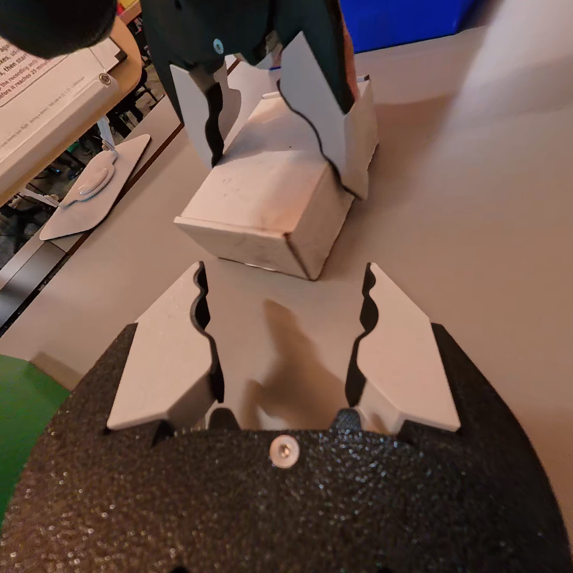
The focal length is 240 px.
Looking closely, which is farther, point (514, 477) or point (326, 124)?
point (326, 124)

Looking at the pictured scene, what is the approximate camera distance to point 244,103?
1.200 feet

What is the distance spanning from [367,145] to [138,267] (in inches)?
10.29

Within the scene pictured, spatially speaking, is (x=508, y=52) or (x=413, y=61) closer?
(x=508, y=52)

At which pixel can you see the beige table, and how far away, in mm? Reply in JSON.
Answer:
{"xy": [434, 279], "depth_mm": 152}

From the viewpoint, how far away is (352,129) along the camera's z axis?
139 mm

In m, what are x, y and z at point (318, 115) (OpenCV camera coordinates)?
(0.018, -0.096, 0.136)

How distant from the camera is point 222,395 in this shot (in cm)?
14.5

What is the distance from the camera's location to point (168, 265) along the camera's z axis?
0.835ft

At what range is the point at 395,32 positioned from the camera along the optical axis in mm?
276

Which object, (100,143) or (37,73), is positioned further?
(100,143)

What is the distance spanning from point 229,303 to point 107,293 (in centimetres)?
16.8

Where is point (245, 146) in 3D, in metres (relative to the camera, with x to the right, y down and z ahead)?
(-0.034, -0.116, 0.199)

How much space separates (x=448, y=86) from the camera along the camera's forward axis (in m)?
0.225

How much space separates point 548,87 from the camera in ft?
0.608

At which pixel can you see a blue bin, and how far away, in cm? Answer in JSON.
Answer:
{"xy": [403, 24], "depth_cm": 26.7}

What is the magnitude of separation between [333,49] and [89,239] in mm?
387

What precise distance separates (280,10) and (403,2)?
258mm

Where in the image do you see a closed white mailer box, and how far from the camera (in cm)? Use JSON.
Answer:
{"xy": [248, 201], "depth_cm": 16.6}

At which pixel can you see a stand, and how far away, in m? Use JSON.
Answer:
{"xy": [46, 102], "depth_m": 0.278}

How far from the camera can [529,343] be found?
4.77 inches
